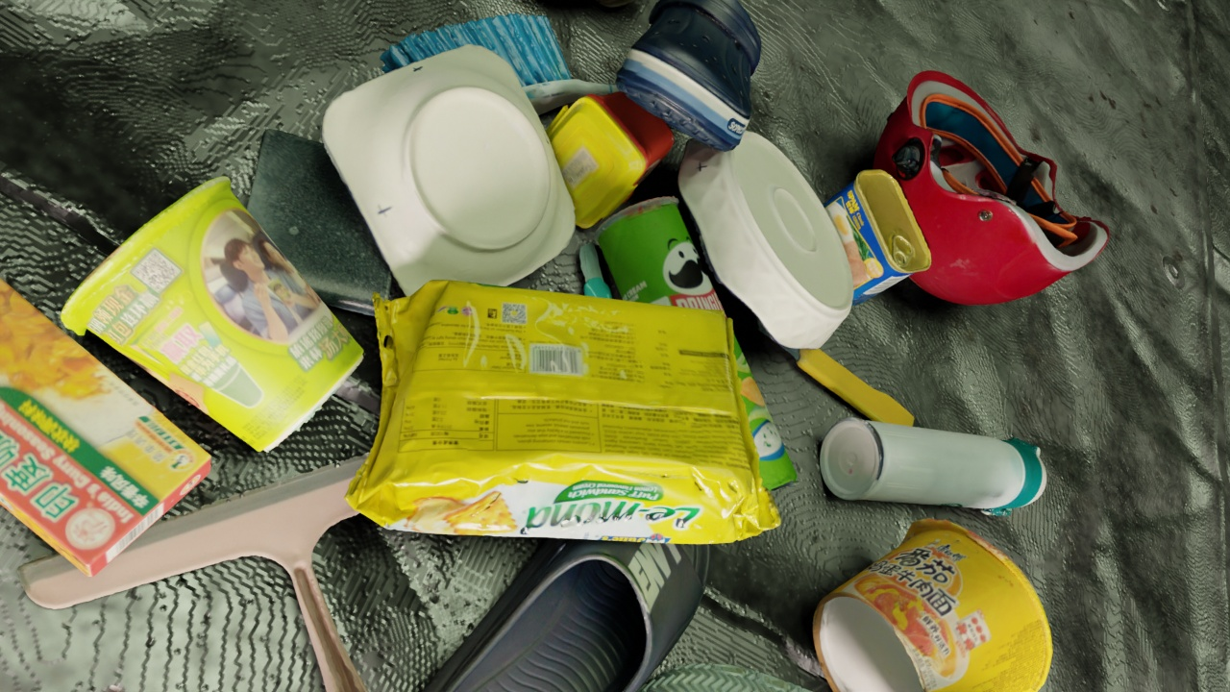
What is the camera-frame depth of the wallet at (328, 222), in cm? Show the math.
Edge pixels: (265, 130), (370, 315)
Physical span across the view: about 14.0 cm
Span in pixels = sqrt((370 - 265)^2 + (315 - 130)^2) = 213 px
Focal length: about 880 px
Depth = focal length * physical span / span in pixels = 880 * 14.0 / 213 = 57.8 cm
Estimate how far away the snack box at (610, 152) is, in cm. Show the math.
Edge pixels: (665, 122), (575, 224)
Physical span across the view: about 10.5 cm
Span in pixels = sqrt((665 - 575)^2 + (224 - 122)^2) = 136 px
Depth = focal length * physical span / span in pixels = 880 * 10.5 / 136 = 67.9 cm
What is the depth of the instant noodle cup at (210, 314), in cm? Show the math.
Edge pixels: (132, 234), (298, 428)
Physical span across the view: about 14.0 cm
Span in pixels = sqrt((298 - 132)^2 + (428 - 234)^2) = 255 px
Depth = focal length * physical span / span in pixels = 880 * 14.0 / 255 = 48.3 cm
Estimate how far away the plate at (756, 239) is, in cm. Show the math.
Edge pixels: (697, 141), (810, 349)
Physical span across the view: about 19.7 cm
Span in pixels = sqrt((810 - 697)^2 + (349 - 141)^2) = 237 px
Depth = focal length * physical span / span in pixels = 880 * 19.7 / 237 = 73.1 cm
